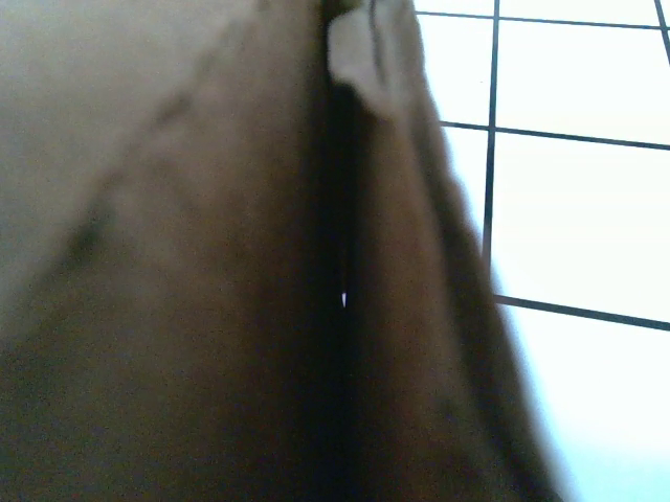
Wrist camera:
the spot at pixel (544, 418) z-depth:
15.5 centimetres
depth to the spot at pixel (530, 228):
19.4 centimetres
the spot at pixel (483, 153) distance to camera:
21.6 centimetres
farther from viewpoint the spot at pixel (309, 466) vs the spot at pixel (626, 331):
The spot at pixel (626, 331)
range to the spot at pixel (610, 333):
16.8 centimetres
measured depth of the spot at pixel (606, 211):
19.5 centimetres
